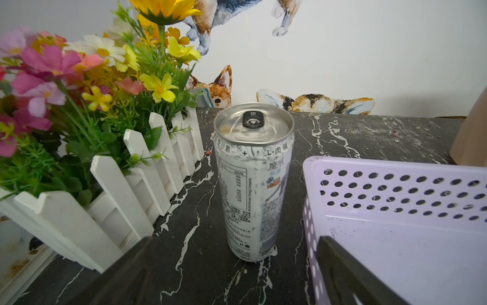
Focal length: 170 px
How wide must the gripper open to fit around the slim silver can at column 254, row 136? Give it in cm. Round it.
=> 5
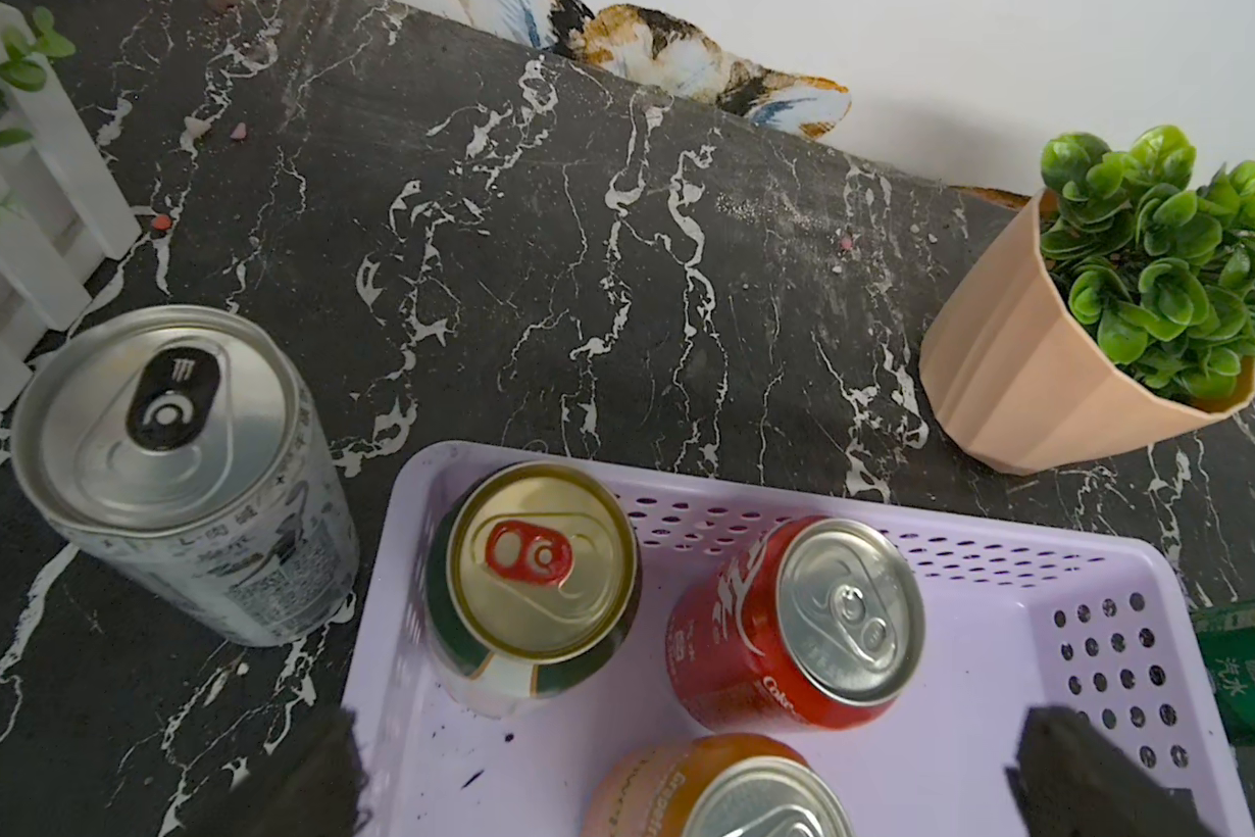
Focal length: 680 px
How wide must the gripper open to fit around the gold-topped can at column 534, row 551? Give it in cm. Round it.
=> 6
